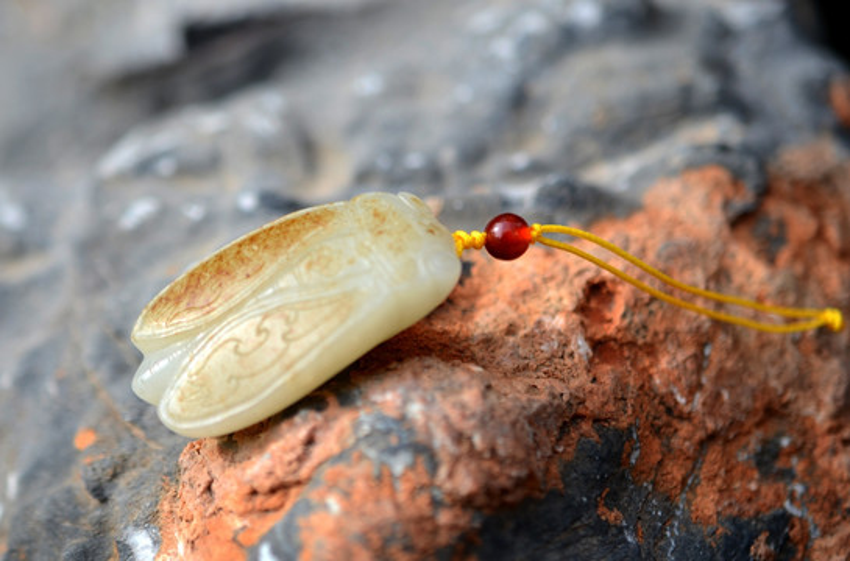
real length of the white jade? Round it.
2 inches

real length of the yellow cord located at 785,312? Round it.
3 inches

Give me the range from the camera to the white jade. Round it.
7 inches

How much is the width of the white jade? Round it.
1 inch

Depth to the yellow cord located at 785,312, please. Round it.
9 inches

